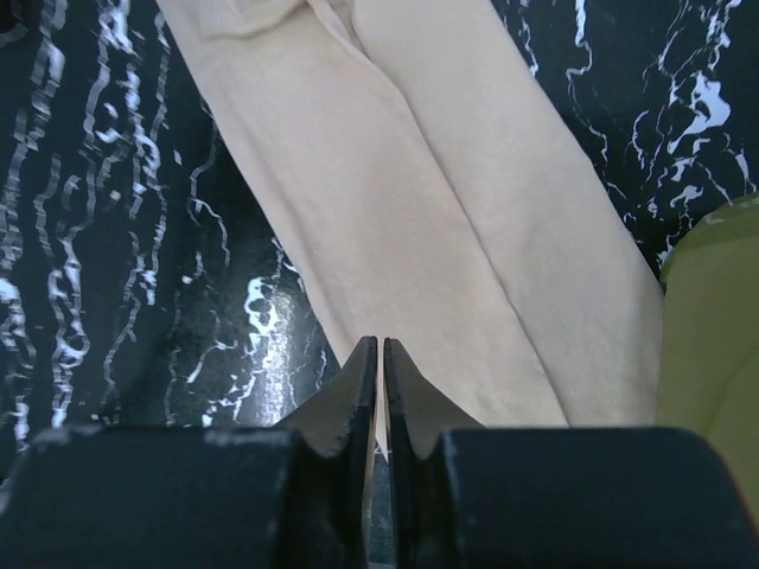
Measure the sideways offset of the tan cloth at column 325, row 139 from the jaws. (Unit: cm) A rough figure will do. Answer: left 4
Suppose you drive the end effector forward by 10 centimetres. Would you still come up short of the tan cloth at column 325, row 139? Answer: yes
